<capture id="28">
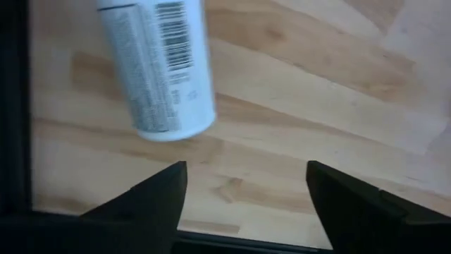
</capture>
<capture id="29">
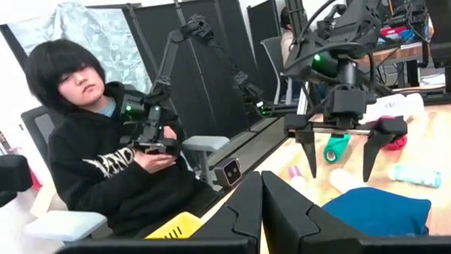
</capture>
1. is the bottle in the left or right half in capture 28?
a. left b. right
a
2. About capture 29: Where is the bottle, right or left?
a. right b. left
a
